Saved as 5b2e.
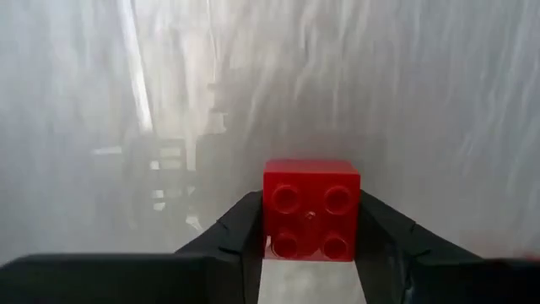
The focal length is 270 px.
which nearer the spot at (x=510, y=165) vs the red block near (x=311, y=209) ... The red block near (x=311, y=209)
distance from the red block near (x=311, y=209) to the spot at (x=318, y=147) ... 2.9 cm
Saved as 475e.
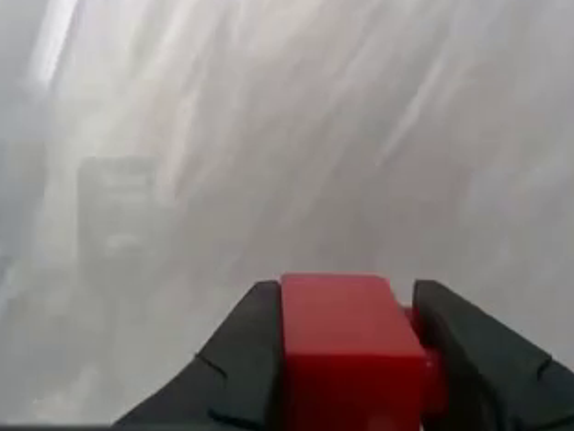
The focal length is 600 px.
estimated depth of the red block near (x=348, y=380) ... 7.6 cm
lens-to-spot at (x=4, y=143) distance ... 14.5 cm
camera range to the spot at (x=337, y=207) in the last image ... 15.4 cm
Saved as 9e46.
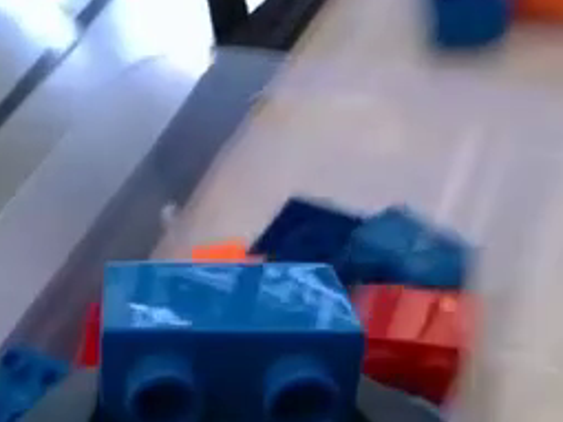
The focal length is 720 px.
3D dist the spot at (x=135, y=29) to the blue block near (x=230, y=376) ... 210.1 cm
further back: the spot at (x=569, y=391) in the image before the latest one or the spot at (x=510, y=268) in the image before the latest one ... The spot at (x=510, y=268) in the image before the latest one
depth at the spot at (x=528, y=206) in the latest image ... 29.0 cm
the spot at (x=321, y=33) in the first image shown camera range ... 10.0 cm
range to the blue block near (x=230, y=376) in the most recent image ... 8.5 cm
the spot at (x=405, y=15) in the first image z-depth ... 10.2 cm
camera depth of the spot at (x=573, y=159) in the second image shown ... 15.6 cm
